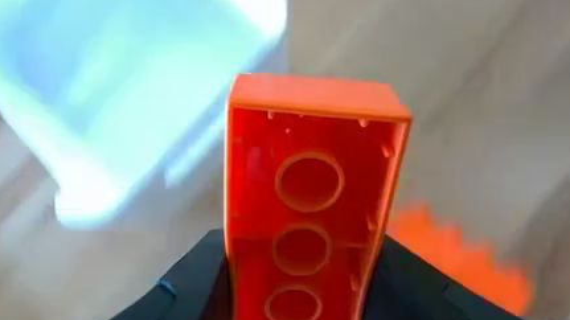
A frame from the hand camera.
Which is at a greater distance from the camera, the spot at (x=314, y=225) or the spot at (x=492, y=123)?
the spot at (x=492, y=123)
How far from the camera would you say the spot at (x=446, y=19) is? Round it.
25cm from the camera.
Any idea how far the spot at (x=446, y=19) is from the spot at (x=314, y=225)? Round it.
Roughly 21cm.
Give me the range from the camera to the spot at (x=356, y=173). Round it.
Somewhere near 8cm.
